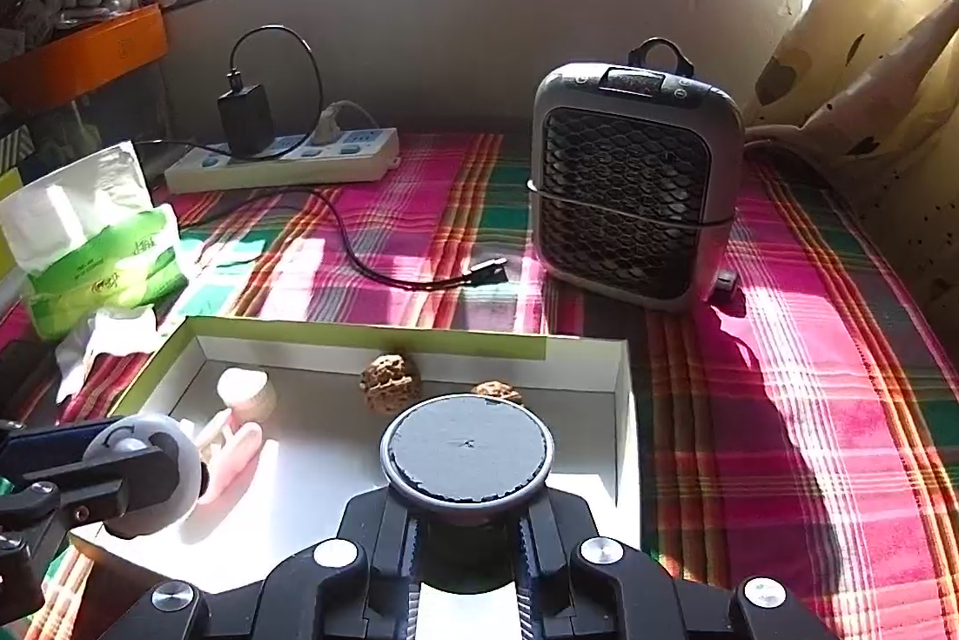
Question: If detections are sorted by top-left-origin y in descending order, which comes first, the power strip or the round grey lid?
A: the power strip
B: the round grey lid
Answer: B

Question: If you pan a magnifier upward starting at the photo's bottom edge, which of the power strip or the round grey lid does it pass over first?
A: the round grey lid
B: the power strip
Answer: A

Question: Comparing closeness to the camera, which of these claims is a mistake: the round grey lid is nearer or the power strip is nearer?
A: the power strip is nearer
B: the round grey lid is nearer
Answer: A

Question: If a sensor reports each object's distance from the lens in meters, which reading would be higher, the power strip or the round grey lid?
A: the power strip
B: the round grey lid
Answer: A

